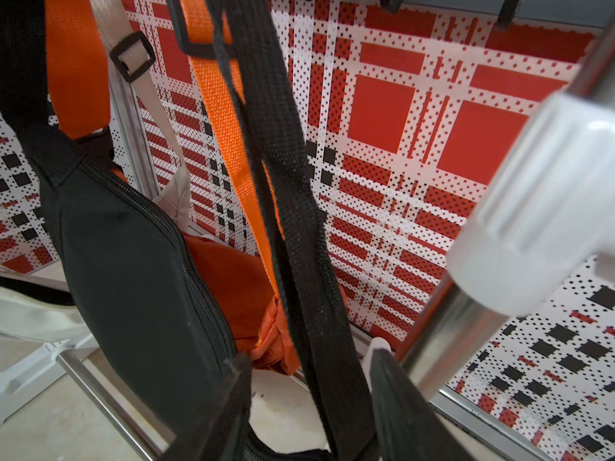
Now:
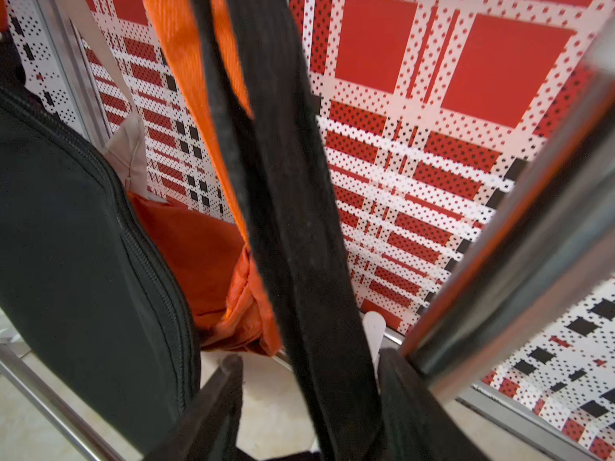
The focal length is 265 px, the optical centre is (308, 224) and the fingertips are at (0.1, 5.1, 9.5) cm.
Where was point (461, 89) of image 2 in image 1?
[452, 155]
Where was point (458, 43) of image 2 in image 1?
[449, 120]
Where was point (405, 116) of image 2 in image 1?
[407, 172]
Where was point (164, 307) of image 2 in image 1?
[216, 336]
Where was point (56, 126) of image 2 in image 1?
[144, 202]
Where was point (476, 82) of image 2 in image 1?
[464, 150]
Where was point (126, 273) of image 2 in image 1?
[187, 308]
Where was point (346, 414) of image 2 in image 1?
[346, 422]
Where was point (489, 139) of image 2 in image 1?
[479, 196]
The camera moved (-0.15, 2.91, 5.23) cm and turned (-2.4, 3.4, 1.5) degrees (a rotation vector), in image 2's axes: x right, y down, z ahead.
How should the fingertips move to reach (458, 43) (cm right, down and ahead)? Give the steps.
In image 1: (449, 120)
Lens distortion: small
With the camera's turn undone = (449, 120) rotated by (2.4, -3.4, -1.5) degrees = (429, 107)
Shift in y = 107 − 43 = 64 px
Pixels from centre = 107 − 224 = -117 px
Depth = (focal length × move down − pixels from centre × move ahead) / shift = (265 × 2.91 − (-117) × 5.23) / 64 = (771.15 − (-611.91)) / 64 = 1383.06 / 64 = 21.6 cm
Right of the camera ≈ 12.3 cm
Down from the camera ≈ -13.8 cm
Offset = (right, down, depth) − fingertips = (12.3, -13.8, 21.6) − (0.1, 5.1, 9.5) = (12.2, -18.9, 12.1) cm
Would closing now pinch that exact spot? no
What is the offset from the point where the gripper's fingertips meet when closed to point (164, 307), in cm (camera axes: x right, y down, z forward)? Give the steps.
In image 1: (216, 336)
Lens distortion: small
With the camera's turn undone = (216, 336) rotated by (2.4, -3.4, -1.5) degrees = (203, 328)
Shift in x = 203 − 164 = 39 px
Pixels from centre = 203 − 308 = -105 px
Depth = (focal length × move right − pixels from centre × move ahead) / shift = (265 × (-0.15) − (-105) × 5.23) / 39 = (-39.75 − (-549.15)) / 39 = 509.4 / 39 = 13.1 cm
Right of the camera ≈ -7.1 cm
Down from the camera ≈ 3.9 cm
Offset = (right, down, depth) − fingertips = (-7.1, 3.9, 13.1) − (0.1, 5.1, 9.5) = (-7.2, -1.2, 3.6) cm
Would closing now pinch that exact spot? no
